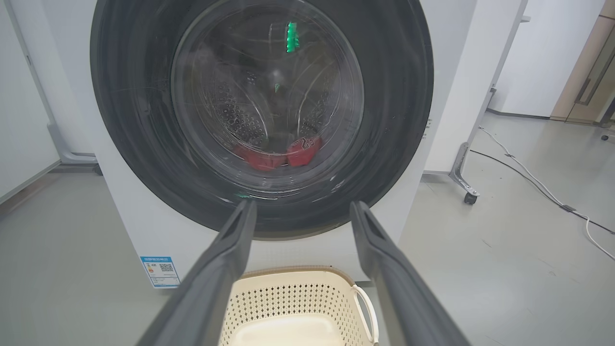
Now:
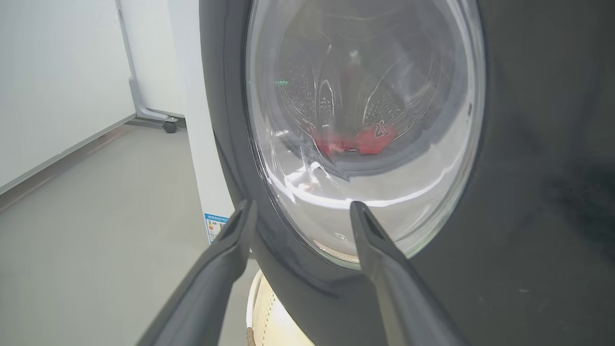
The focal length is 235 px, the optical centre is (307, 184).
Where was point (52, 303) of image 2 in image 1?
out of view
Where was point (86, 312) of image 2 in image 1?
out of view
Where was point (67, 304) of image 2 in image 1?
out of view
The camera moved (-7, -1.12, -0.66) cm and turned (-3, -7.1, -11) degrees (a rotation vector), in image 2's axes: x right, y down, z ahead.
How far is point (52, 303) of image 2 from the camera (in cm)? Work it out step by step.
Match in image 1: out of view, so can't triangulate
Depth ≈ 38.4 cm
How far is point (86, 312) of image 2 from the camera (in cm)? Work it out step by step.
Match in image 1: out of view, so can't triangulate
Depth ≈ 39.8 cm
